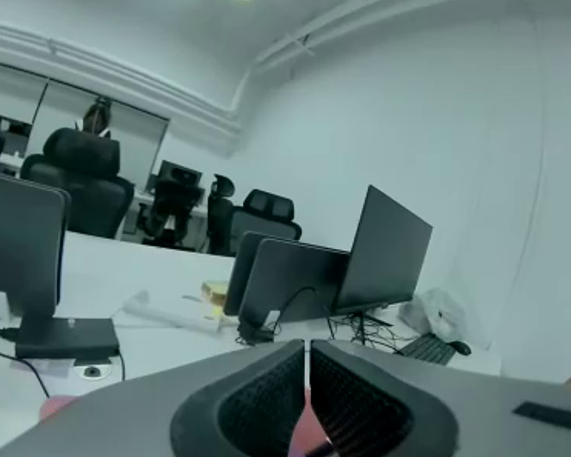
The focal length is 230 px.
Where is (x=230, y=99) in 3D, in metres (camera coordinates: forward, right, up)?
(2.841, -0.759, 1.716)

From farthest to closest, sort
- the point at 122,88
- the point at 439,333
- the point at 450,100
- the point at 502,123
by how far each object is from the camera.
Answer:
the point at 122,88
the point at 450,100
the point at 502,123
the point at 439,333

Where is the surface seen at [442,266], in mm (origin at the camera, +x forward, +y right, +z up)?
(1085, 845, -212)

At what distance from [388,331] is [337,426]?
0.858 m

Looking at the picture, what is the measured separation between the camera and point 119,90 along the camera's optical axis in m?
2.373

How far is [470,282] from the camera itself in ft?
3.125

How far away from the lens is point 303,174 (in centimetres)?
213.1

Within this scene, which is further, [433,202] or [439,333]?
[433,202]

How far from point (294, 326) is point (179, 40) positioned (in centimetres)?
336.1

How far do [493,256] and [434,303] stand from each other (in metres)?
0.401

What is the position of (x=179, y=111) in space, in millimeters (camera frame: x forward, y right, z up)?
(2822, -1448, 1562)

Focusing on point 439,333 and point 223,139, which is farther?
point 223,139

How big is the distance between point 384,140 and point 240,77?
234.2 cm

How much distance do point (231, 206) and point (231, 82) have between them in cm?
208.2

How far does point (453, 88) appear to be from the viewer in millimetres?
1150

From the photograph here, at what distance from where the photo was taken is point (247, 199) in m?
1.541

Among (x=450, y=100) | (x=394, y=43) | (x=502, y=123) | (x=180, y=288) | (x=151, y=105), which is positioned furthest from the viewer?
(x=151, y=105)

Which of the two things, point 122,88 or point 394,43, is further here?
point 122,88

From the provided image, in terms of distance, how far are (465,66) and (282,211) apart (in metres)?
1.622

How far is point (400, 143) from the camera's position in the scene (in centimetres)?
141.1

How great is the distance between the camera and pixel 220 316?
22.32 inches

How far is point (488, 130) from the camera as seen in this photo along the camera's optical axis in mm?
966

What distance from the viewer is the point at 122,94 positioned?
2.462 m
